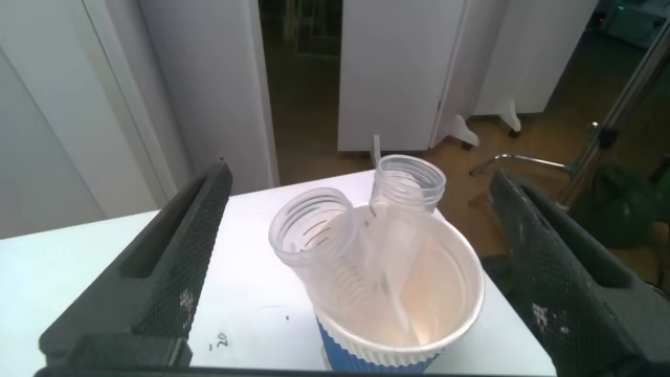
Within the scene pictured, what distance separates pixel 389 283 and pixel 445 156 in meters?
1.431

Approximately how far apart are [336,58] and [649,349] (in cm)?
242.5

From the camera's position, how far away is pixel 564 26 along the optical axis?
4.655ft

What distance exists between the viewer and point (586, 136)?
164.8 centimetres

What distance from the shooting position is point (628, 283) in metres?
0.076

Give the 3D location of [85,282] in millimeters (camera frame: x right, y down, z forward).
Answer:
(-173, 63, 235)

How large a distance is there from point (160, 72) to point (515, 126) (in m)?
1.490

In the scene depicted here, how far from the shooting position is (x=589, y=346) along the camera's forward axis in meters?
0.073

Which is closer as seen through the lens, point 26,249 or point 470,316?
point 470,316

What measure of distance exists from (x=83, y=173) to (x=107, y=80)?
0.432m

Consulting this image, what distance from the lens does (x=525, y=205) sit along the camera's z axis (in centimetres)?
10.1

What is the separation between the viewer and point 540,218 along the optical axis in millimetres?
95

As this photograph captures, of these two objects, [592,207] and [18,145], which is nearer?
[18,145]

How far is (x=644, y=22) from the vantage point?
2570 mm

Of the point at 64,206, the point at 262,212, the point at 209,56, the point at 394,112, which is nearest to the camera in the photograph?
the point at 262,212

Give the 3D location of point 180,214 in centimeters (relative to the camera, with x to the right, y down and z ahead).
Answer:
(-4.3, 0.6, 9.6)

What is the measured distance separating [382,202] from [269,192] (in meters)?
0.162

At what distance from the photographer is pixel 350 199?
30.4cm

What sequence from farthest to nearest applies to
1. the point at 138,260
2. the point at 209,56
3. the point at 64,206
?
the point at 64,206 > the point at 209,56 > the point at 138,260

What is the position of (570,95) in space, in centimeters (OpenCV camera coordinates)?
(137.0, -55.8, 194.4)

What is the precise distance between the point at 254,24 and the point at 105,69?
308 millimetres

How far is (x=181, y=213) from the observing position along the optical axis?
0.316 feet

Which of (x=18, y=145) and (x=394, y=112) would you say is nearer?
(x=18, y=145)
